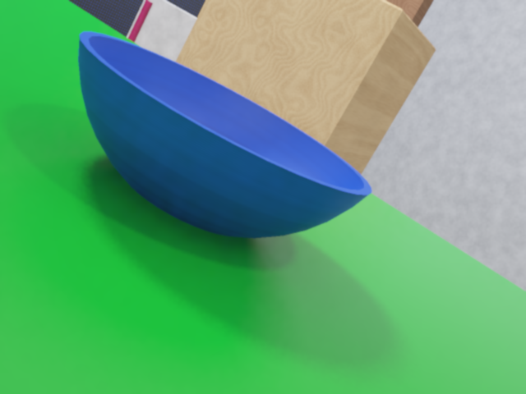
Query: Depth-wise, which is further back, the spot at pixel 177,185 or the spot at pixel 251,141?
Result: The spot at pixel 251,141
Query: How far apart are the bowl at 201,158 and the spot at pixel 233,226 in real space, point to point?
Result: 3.1 cm
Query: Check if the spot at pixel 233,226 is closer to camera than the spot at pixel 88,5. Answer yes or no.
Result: Yes
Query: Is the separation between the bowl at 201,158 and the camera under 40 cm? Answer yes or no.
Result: Yes
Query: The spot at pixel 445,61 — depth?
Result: 367.0 cm
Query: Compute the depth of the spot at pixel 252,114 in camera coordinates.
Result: 27.0 cm
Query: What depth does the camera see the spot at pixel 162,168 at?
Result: 17.8 cm
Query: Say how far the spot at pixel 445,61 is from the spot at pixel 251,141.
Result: 364.9 cm
